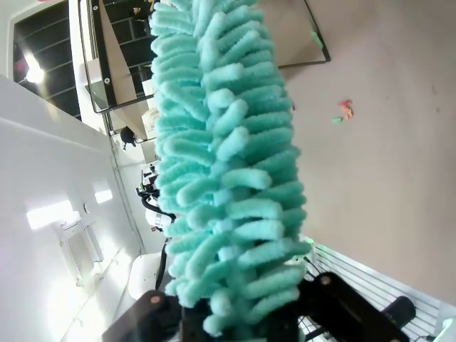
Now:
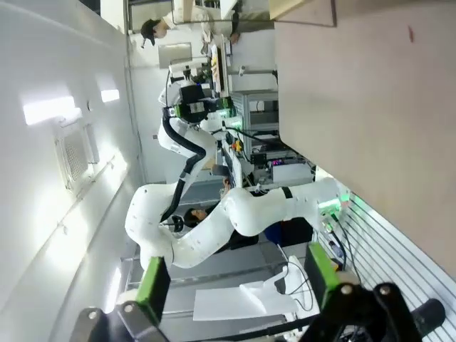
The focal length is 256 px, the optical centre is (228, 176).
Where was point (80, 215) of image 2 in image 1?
[94, 309]
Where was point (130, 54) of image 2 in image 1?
[115, 154]
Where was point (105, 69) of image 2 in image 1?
[95, 171]
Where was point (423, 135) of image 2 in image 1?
[320, 174]
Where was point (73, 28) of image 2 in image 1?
[59, 136]
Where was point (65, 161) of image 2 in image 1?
[72, 261]
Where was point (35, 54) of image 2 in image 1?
[30, 163]
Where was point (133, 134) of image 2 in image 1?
[132, 230]
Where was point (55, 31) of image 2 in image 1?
[43, 140]
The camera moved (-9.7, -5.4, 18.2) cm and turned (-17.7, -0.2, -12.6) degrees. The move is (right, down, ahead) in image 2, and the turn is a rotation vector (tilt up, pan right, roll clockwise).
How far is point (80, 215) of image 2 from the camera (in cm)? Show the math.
Match in image 1: (94, 309)
Lens distortion: too large to triangulate
Estimated depth ≈ 260.8 cm
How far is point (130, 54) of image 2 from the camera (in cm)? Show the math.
Match in image 1: (115, 154)
Lens distortion: too large to triangulate
Estimated depth ≈ 483.6 cm
